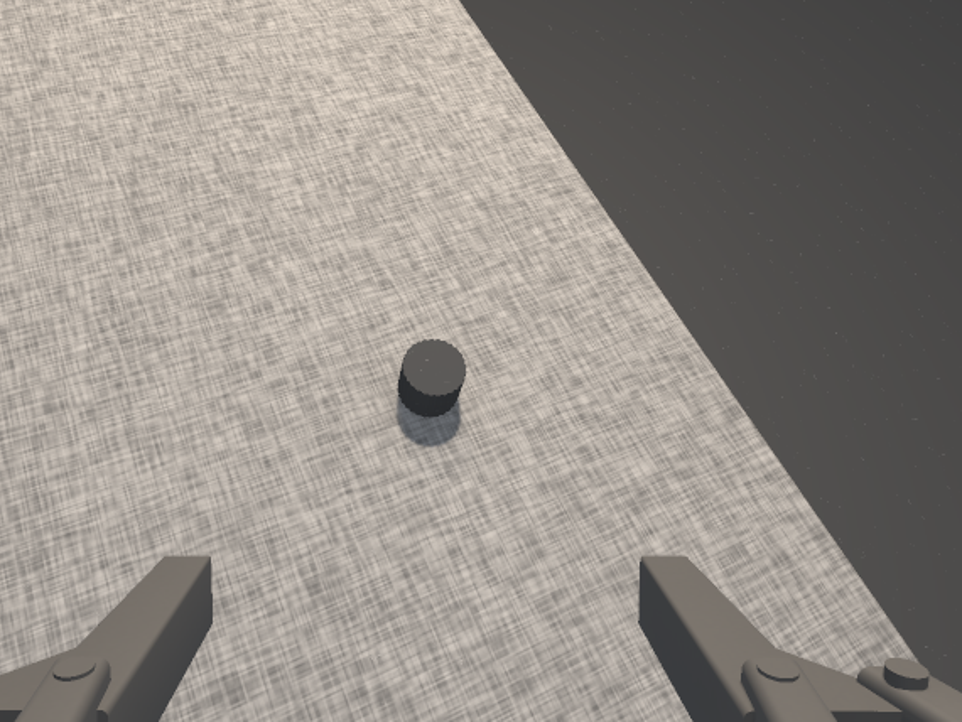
Operator: What lateral and vertical jog brings the TCP onto the line toward point x=574, y=690 (inches)?
Robot: Right: 2.4 in; down: 5.0 in.
Operator: What lateral and vertical jog brings the TCP onto the line toward point x=493, y=238 (inches)?
Robot: Right: 1.5 in; up: 2.3 in.
Operator: How far ahead along the tool axis is point x=574, y=690 from the TCP (inches)?
Robot: 7.1 in.
Operator: Determine if point x=358, y=584 is positioned left of the end effector.
Robot: Yes.
Operator: How far left or right should I steer the arm to line up with the cap (inches)?
Robot: Right: 0.1 in.
Operator: How far back from the lens is the cap (inches)?
Robot: 14.5 in.
